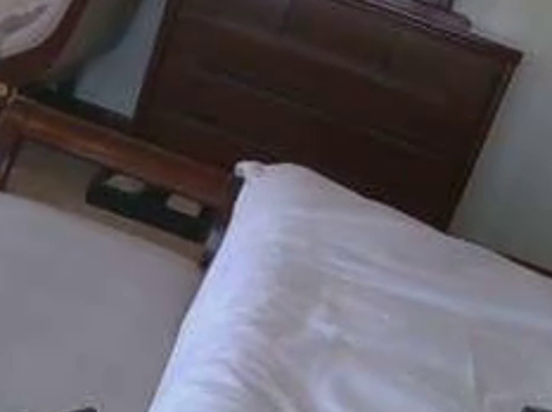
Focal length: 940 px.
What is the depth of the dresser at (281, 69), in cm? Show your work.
True size ~ 114.6 cm
Endpoints: (159, 29), (485, 138)
Apparent size = sqrt((485 - 159)**2 + (138 - 29)**2) = 344 px
Depth = focal length * true size / apparent size = 940 * 114.6 / 344 = 313.2 cm
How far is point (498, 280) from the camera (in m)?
1.508
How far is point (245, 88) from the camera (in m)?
3.153
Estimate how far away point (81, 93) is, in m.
3.632
